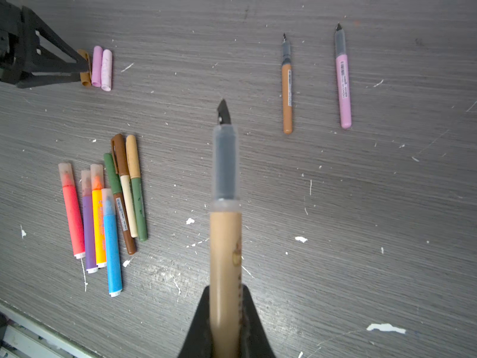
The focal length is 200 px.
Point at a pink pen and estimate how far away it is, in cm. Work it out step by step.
Pixel: (340, 35)
Edge pixels: (339, 23), (346, 129)
Size in pixels = √((346 − 339)² + (129 − 23)²) = 106 px
Real size ≈ 12.5 cm
Depth = focal length × real size / size in pixels = 200 × 12.5 / 106 = 23.6 cm
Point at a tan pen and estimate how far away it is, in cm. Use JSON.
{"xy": [221, 336], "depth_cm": 6.2}
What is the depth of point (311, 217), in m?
0.229
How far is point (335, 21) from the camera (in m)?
0.250
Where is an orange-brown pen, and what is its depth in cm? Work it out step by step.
Pixel: (286, 54)
Edge pixels: (286, 37), (287, 134)
Size in pixels = √((287 − 286)² + (134 − 37)²) = 97 px
Real size ≈ 11.9 cm
Depth = focal length × real size / size in pixels = 200 × 11.9 / 97 = 24.5 cm
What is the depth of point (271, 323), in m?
0.225
